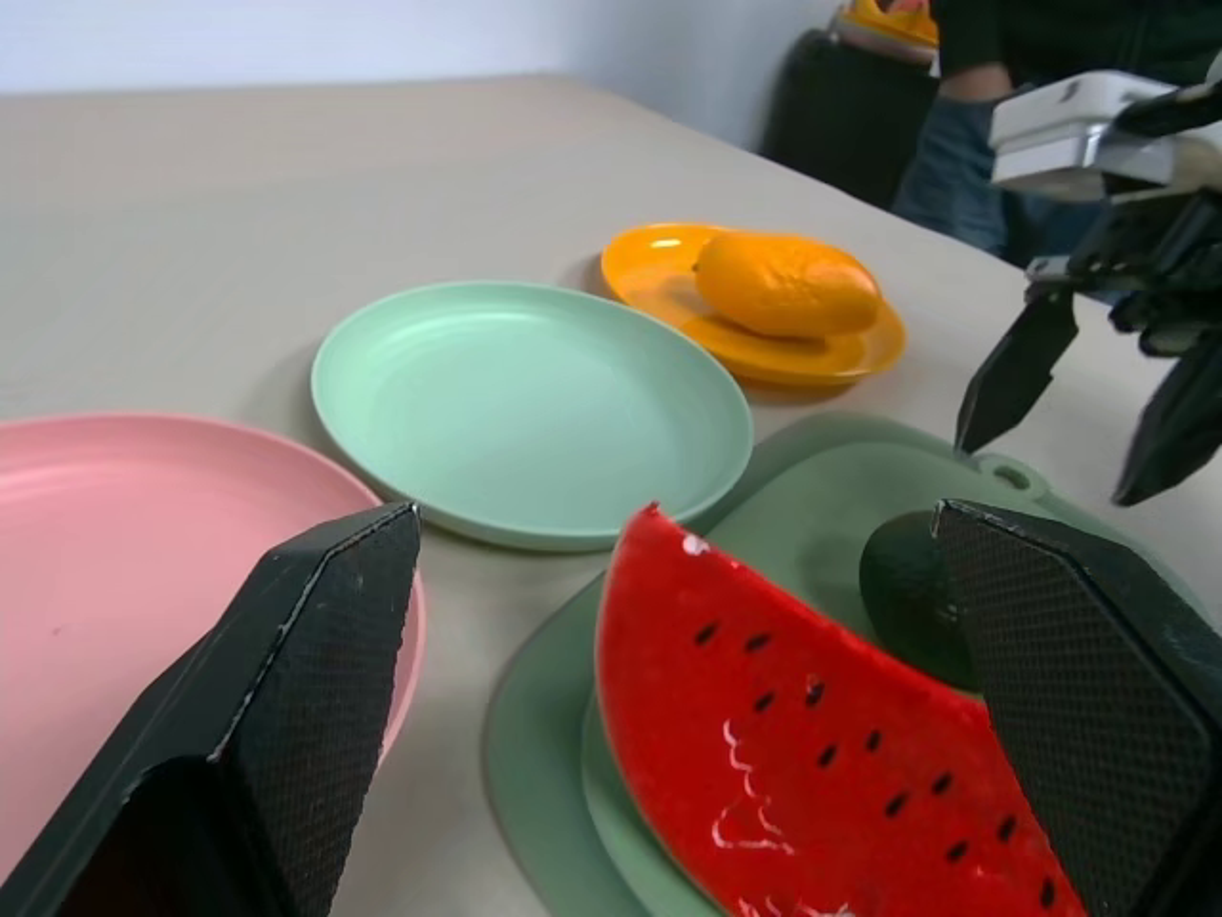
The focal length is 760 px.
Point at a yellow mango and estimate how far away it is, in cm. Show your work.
Location: (789, 281)
Opposite edges: (692, 278), (882, 297)
Apparent size = √((882 - 692)² + (297 - 278)²) = 191 px
Real size ≈ 11.0 cm
Depth = focal length · real size / apparent size = 760 · 11.0 / 191 = 43.8 cm
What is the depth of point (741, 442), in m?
0.323
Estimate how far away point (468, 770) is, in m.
0.206
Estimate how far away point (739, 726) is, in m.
0.178
